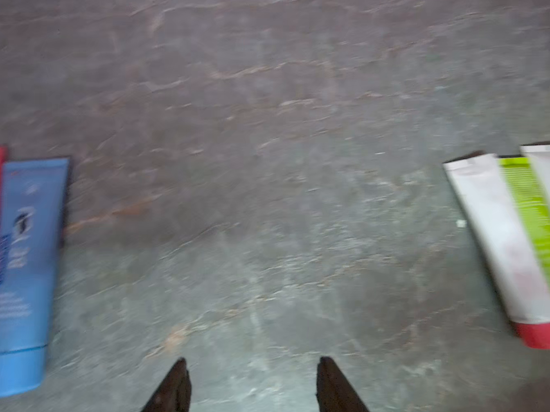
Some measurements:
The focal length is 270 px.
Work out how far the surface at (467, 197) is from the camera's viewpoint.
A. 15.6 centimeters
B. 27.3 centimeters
B. 27.3 centimeters
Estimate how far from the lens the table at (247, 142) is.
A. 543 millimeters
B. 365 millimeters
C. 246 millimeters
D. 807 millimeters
C. 246 millimeters
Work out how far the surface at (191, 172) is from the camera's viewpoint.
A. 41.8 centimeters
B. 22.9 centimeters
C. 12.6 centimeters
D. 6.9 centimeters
B. 22.9 centimeters
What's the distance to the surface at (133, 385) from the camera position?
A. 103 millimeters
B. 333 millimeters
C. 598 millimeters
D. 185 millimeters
D. 185 millimeters
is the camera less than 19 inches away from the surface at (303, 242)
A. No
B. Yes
B. Yes
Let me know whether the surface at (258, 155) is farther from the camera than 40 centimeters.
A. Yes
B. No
B. No
